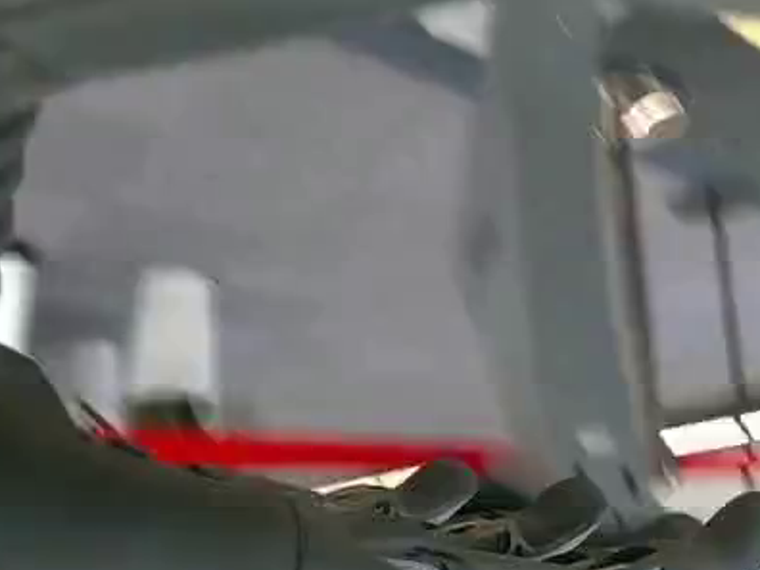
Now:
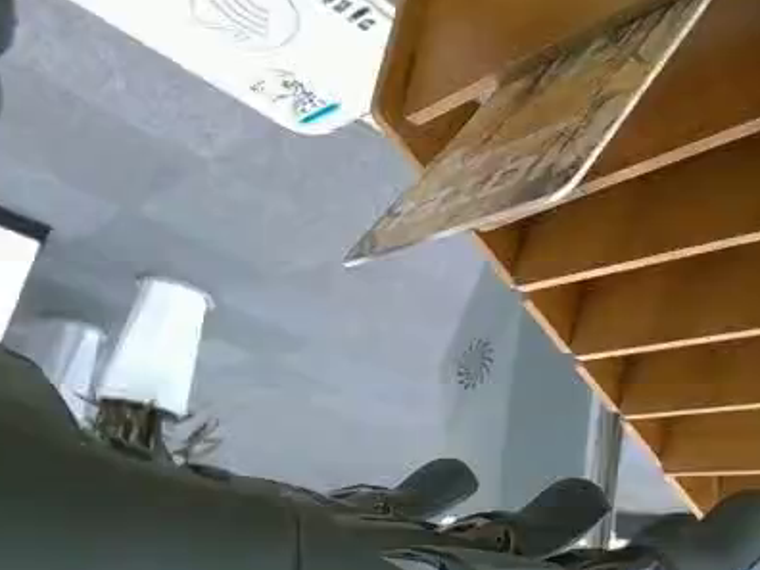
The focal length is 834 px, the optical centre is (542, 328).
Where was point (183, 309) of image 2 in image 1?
[188, 300]
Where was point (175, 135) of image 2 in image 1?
[130, 104]
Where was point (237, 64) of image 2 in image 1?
out of view
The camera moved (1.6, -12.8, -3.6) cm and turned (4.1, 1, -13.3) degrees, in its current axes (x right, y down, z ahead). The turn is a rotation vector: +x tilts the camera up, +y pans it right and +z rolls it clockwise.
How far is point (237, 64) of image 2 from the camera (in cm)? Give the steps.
In image 1: out of view, so can't triangulate
Depth by eye ~ 25.0 cm
